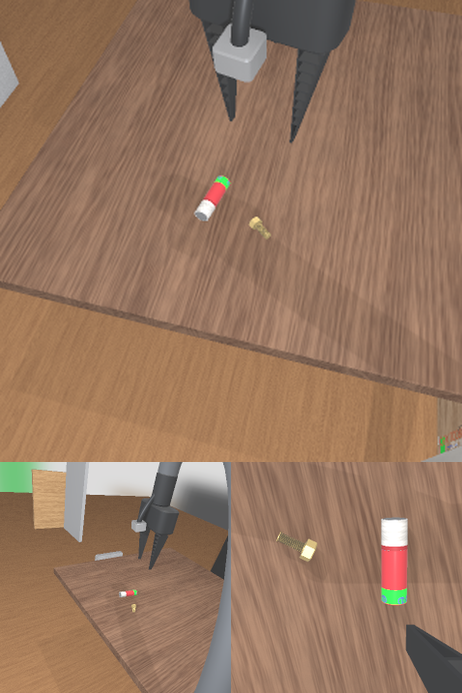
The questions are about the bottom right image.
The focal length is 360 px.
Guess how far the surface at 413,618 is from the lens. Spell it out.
Thirteen inches

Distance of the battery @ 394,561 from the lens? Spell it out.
Eleven inches

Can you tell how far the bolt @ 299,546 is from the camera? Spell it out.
Eleven inches

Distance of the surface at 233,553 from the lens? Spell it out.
Twelve inches

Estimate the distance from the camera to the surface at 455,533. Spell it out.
Twelve inches

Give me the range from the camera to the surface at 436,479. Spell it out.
Twelve inches

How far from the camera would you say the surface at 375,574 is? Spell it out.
Twelve inches

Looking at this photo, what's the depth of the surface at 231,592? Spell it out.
Twelve inches

